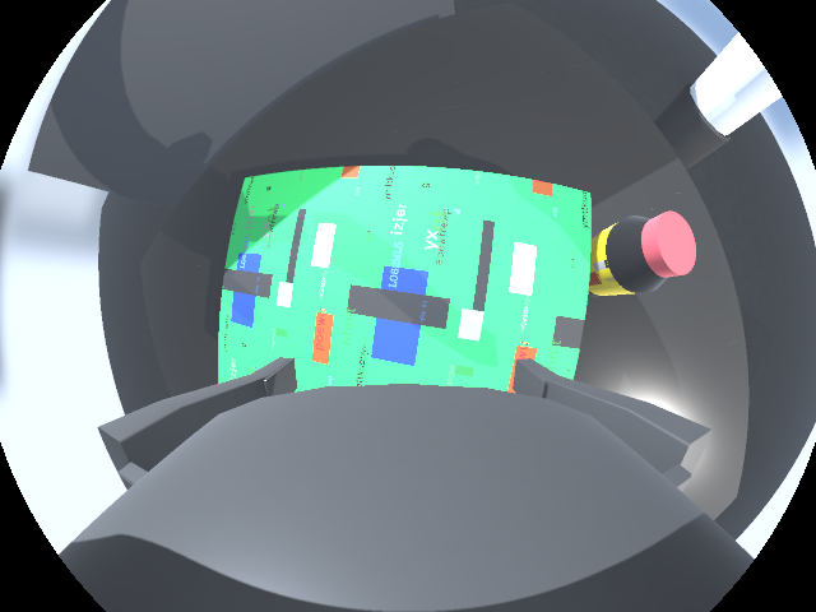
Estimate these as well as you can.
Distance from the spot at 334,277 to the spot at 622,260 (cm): 16.1 cm
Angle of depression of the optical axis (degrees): 79°
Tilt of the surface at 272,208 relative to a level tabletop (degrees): 0°
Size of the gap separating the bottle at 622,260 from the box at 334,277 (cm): 0.7 cm
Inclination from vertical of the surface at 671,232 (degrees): 90°
